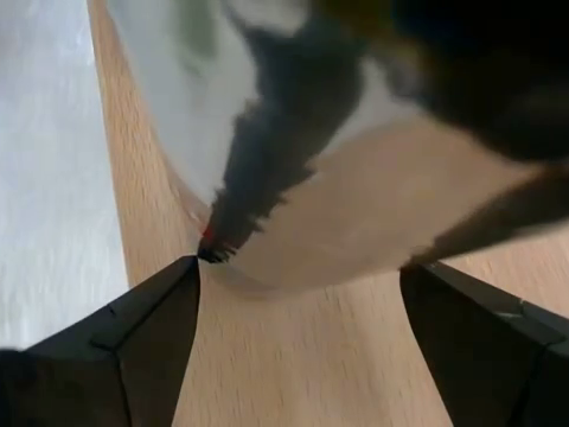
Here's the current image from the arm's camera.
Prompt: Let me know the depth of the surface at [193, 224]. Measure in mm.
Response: 137 mm

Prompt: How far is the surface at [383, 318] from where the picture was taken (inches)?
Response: 5.5 in

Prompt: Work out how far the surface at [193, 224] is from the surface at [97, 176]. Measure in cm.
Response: 18.4 cm

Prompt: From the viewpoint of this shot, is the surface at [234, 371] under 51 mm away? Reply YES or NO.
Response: NO

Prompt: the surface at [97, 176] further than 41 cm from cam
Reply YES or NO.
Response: NO

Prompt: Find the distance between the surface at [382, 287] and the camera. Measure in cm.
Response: 14.4 cm

